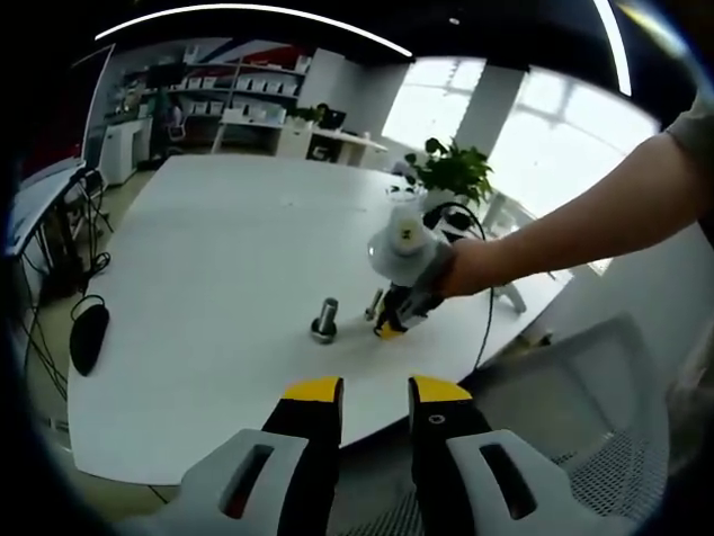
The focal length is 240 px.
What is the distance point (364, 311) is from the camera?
396 millimetres

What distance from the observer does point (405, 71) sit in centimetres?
339.4

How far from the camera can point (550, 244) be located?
18.2 cm

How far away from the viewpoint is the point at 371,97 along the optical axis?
425.4 centimetres

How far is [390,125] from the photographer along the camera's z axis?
12.868 ft

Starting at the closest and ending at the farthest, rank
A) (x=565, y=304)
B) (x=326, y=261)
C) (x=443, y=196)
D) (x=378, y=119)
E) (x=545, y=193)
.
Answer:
(x=326, y=261)
(x=443, y=196)
(x=565, y=304)
(x=545, y=193)
(x=378, y=119)

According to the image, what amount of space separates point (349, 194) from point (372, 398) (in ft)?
2.444

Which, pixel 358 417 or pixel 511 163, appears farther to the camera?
pixel 511 163

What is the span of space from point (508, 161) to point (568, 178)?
0.780 meters

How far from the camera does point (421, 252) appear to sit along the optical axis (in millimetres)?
225

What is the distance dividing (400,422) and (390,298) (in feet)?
0.570

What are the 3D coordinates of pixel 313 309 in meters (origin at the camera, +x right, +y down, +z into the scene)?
(-0.068, 0.064, 0.368)

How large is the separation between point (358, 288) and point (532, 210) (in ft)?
8.716

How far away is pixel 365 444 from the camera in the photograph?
0.219 metres

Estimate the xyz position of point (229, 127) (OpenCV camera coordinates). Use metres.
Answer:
(-2.708, -2.905, 3.822)

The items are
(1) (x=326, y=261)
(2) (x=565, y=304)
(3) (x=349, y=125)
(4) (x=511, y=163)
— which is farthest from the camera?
(3) (x=349, y=125)

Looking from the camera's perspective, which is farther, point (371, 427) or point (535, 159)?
point (535, 159)

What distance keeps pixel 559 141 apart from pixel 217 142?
4.131 m

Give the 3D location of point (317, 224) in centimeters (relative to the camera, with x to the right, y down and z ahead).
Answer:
(-10.2, -11.0, 59.4)

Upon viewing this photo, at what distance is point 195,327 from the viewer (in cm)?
26.7

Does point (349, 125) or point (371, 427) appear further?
point (349, 125)

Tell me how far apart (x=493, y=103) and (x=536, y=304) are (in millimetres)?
2945

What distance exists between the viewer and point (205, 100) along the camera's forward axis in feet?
10.849
